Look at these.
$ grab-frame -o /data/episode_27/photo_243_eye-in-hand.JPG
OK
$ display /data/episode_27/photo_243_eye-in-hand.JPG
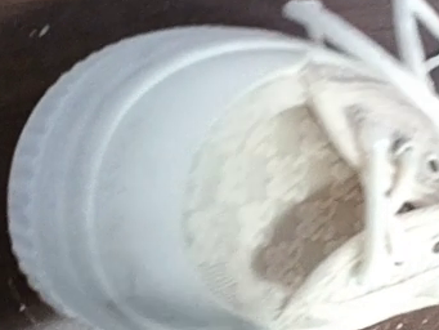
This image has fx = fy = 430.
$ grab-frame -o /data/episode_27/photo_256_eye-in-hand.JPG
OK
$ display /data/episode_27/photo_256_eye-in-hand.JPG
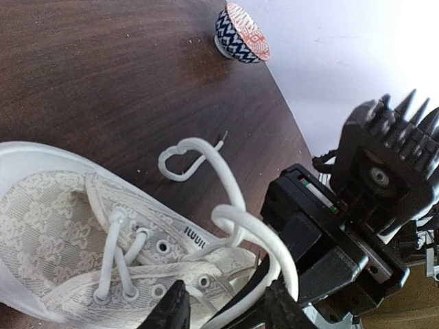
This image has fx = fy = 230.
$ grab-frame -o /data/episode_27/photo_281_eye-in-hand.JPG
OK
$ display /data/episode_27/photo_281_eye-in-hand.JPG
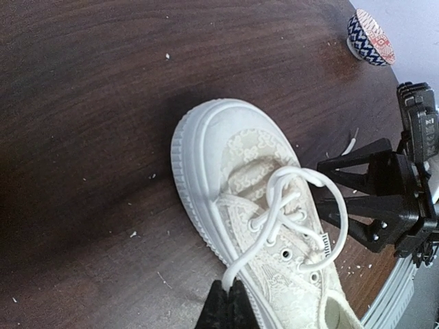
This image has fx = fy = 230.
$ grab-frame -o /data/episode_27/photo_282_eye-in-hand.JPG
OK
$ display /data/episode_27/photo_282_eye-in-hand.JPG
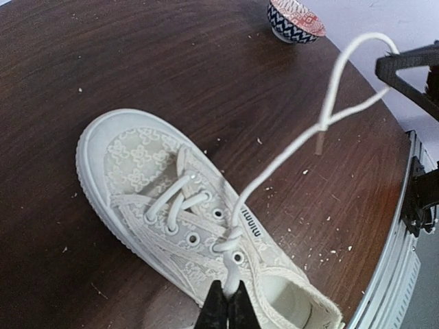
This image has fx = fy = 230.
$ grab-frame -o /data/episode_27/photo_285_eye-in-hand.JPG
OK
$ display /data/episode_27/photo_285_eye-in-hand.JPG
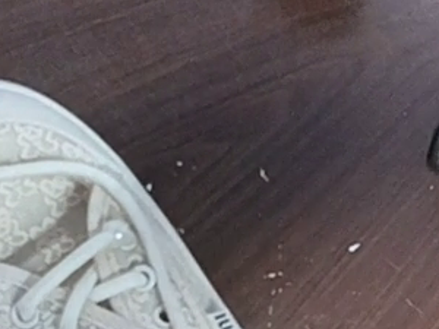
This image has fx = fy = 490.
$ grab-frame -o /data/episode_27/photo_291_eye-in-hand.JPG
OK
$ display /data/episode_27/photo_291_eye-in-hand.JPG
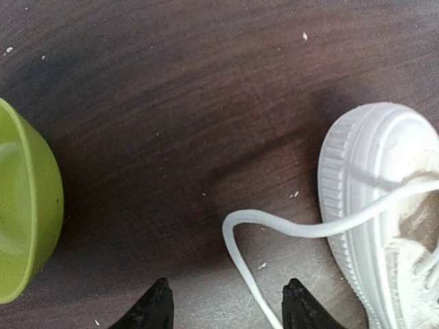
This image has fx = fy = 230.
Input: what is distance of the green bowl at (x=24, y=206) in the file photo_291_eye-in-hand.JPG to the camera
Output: about 0.111 m
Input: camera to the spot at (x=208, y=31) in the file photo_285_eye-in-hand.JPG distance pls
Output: about 0.296 m
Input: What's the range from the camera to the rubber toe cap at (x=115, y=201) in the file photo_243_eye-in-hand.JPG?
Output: about 0.083 m
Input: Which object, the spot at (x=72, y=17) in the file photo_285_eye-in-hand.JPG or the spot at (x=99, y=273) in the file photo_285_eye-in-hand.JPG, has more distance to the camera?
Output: the spot at (x=72, y=17) in the file photo_285_eye-in-hand.JPG
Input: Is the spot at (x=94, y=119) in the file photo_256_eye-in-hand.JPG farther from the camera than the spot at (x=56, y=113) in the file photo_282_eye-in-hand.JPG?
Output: no
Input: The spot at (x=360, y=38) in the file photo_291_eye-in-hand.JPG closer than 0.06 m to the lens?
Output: no
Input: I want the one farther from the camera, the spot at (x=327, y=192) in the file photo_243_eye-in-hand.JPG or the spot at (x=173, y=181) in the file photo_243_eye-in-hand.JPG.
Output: the spot at (x=327, y=192) in the file photo_243_eye-in-hand.JPG
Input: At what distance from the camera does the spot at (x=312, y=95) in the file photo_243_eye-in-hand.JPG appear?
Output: about 0.110 m
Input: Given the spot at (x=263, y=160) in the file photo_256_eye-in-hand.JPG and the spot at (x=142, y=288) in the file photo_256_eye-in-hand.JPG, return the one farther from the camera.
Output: the spot at (x=263, y=160) in the file photo_256_eye-in-hand.JPG
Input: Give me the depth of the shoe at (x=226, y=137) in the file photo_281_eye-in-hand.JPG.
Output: about 0.149 m
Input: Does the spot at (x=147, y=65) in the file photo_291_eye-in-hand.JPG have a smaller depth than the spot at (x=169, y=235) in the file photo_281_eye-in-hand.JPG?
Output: yes
